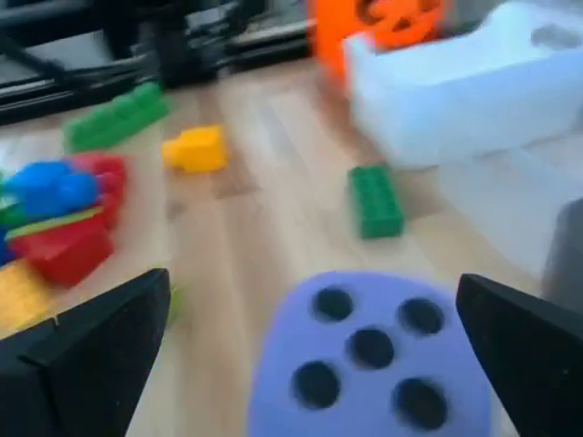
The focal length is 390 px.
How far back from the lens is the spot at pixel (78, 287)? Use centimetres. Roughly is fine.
28 centimetres
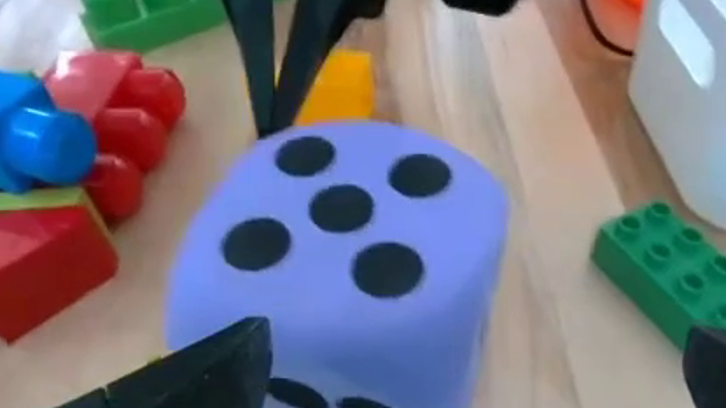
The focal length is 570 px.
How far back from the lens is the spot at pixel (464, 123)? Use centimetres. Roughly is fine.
30 centimetres
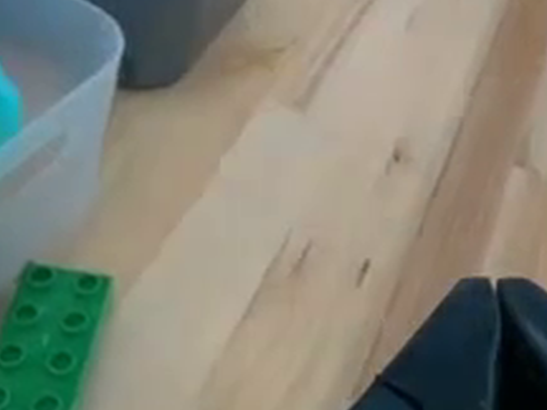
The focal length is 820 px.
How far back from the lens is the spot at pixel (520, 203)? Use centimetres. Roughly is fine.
40 centimetres
